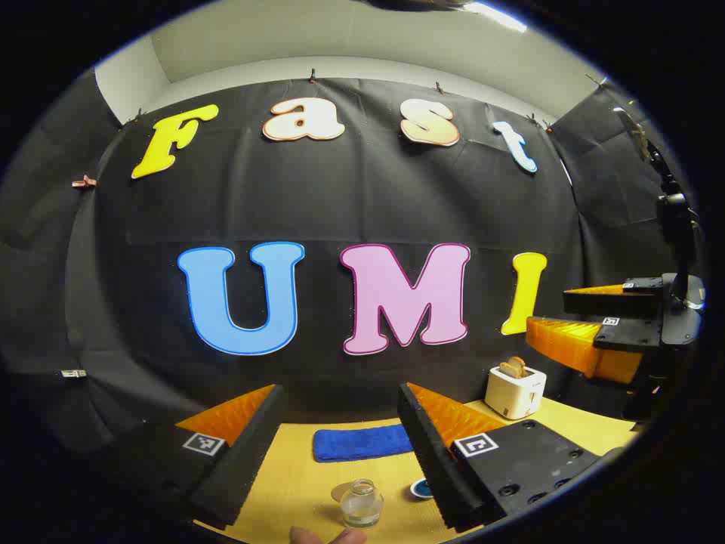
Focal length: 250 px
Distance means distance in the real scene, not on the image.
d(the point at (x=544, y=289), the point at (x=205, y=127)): 51.3 inches
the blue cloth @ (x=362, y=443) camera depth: 20.8 inches
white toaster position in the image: (x=514, y=390)
